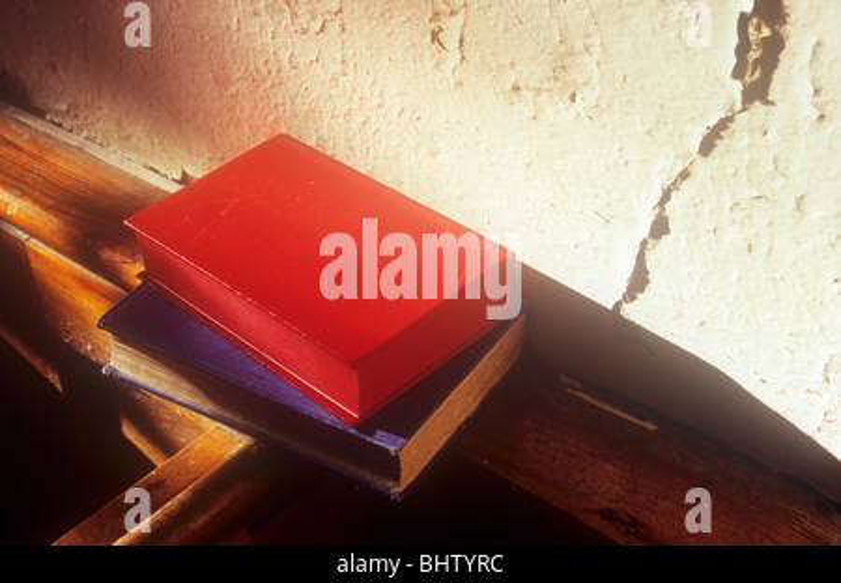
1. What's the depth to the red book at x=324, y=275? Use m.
0.539
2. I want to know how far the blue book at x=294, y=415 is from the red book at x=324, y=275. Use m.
0.074
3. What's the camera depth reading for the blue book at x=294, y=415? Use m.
0.542
